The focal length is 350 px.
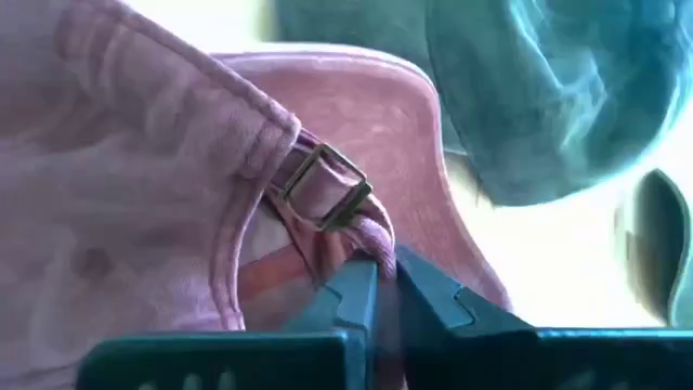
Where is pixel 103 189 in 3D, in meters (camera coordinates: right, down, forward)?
(-0.072, -0.003, 0.100)

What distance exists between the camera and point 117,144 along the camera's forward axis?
101 millimetres

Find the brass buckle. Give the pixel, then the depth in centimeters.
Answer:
(324, 186), 9.5 centimeters

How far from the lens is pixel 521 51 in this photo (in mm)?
176

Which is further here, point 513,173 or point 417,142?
point 513,173

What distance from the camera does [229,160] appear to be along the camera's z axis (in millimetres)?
96

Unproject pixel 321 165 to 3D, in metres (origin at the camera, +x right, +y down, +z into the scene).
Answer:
(-0.009, -0.009, 0.094)

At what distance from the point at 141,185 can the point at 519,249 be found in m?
0.21

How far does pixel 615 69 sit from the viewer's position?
0.20 metres

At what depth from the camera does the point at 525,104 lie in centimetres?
18.4

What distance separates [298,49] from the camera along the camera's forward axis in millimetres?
108

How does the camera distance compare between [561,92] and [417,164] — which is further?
[561,92]

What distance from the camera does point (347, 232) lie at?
0.10 m

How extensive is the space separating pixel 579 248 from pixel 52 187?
0.933 feet

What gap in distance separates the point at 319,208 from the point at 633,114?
8.03 inches

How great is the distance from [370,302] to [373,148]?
74 mm

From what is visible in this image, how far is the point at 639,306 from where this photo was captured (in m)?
0.26

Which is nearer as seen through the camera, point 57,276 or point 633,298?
point 57,276
